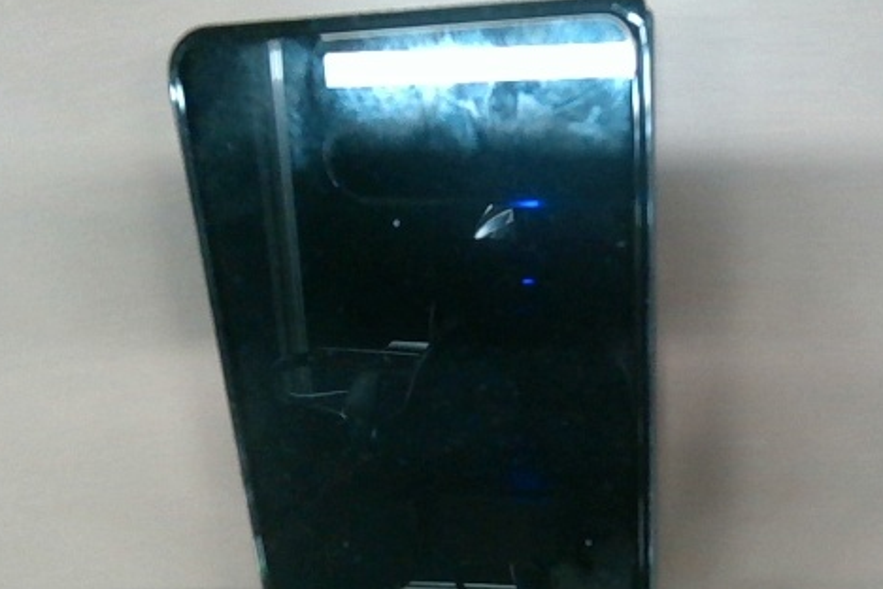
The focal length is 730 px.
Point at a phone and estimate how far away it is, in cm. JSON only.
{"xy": [423, 184], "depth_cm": 10.5}
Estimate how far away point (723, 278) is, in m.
0.124
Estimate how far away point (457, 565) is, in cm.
12.5
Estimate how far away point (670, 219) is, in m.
0.122
